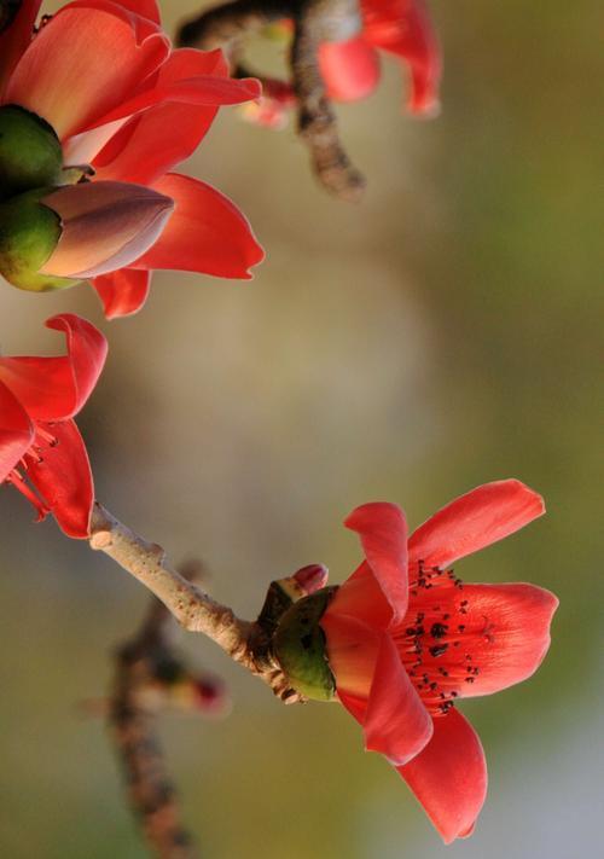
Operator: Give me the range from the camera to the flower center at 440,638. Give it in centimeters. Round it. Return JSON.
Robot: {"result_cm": 49}
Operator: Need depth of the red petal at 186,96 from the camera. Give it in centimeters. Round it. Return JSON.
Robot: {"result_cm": 44}
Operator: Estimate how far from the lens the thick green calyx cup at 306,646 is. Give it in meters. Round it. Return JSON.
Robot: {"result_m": 0.48}
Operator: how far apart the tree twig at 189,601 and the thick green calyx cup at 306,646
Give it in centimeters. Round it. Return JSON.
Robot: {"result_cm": 4}
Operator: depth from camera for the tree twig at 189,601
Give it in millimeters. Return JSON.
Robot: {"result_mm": 475}
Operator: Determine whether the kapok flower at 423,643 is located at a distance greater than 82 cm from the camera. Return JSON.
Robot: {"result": false}
